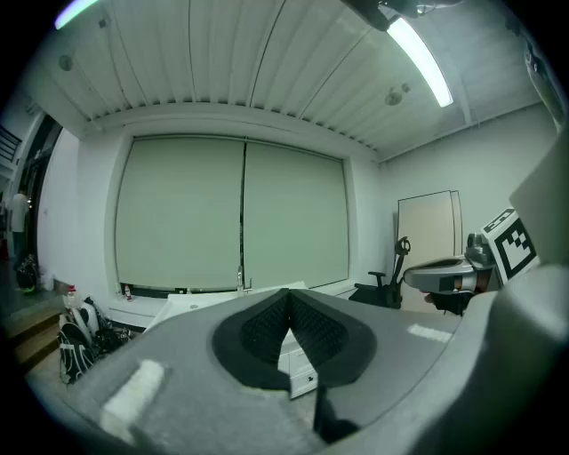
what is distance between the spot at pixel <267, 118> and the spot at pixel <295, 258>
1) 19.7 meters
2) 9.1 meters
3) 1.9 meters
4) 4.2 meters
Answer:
3)
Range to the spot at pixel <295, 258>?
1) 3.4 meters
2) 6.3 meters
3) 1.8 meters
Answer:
3)
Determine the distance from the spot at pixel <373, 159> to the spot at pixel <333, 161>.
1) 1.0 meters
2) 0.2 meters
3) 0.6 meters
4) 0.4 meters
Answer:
1)
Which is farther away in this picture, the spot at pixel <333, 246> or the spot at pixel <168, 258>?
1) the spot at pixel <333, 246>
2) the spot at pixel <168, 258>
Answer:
1)
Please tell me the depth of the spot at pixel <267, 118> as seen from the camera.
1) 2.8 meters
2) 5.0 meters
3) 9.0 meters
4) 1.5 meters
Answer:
4)
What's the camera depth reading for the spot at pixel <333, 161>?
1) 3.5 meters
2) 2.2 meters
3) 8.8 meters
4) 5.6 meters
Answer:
2)
